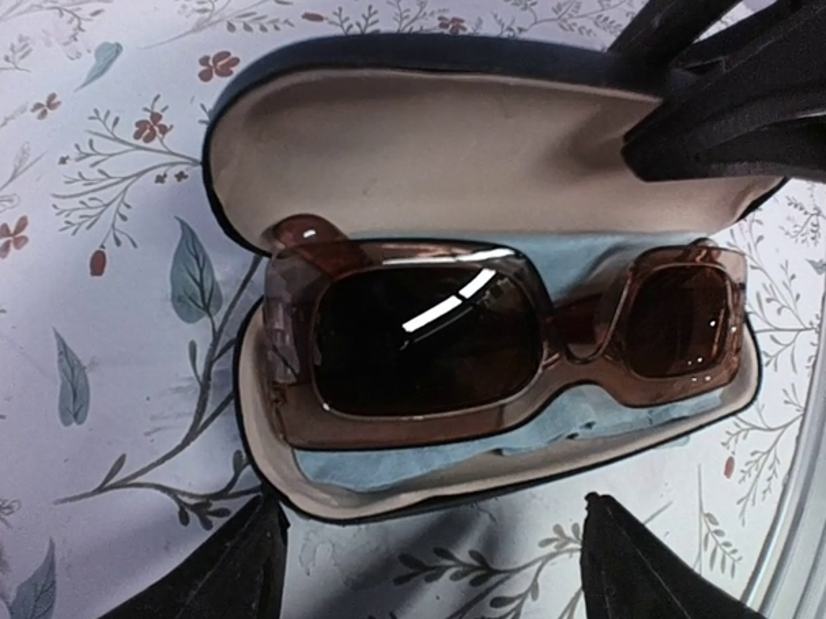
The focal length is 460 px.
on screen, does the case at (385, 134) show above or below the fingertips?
above
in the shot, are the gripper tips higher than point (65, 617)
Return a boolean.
true
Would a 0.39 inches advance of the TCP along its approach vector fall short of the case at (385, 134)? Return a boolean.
true
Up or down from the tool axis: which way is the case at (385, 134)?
up
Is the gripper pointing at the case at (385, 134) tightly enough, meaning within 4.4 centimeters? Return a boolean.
false
